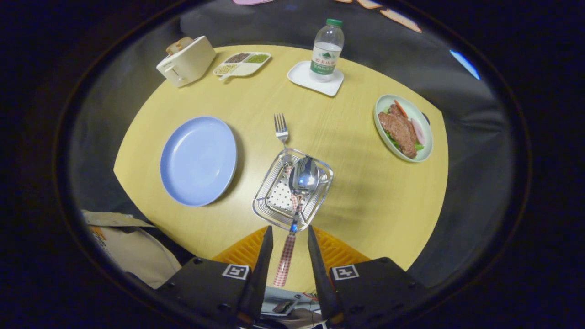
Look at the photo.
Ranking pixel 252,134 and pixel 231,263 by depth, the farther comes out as pixel 252,134.
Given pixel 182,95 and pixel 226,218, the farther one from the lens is pixel 182,95.
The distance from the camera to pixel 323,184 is 28.0 cm.
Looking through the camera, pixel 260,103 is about 31.4 cm away.
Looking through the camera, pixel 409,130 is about 27.0 cm away.
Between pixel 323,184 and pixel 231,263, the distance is 23.1 cm.
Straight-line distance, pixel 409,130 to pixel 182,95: 67.0 cm.
